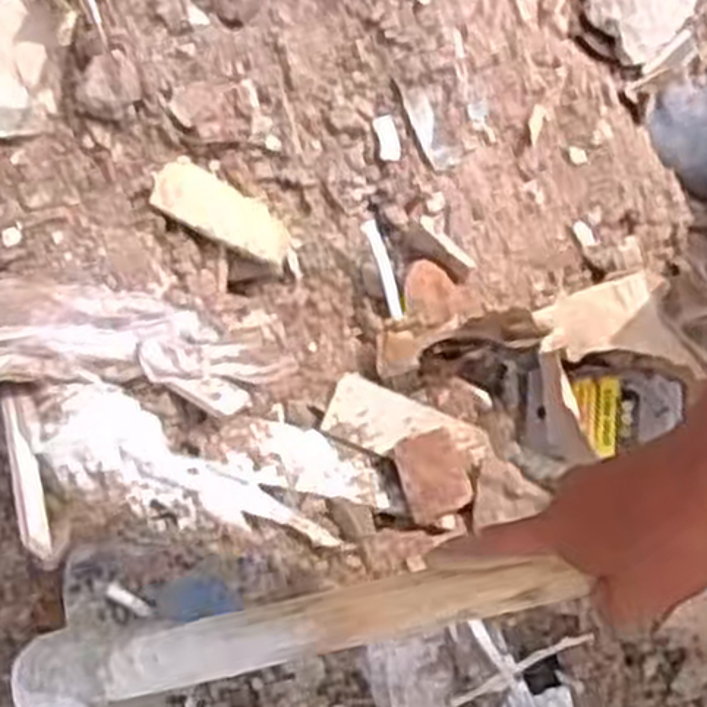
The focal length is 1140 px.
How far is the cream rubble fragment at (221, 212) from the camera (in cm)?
91.7
